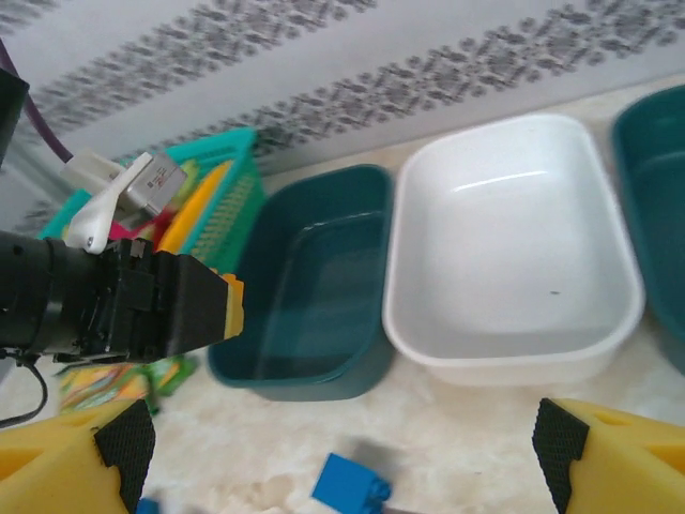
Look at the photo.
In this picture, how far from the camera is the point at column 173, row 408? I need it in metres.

0.434 metres

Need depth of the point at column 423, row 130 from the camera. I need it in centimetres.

53.7 centimetres

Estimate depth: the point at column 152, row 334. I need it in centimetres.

22.9 centimetres

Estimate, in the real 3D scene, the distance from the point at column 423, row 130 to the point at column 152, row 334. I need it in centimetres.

42.5 centimetres

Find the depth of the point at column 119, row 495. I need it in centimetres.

8.1 centimetres

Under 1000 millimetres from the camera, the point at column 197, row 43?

Yes

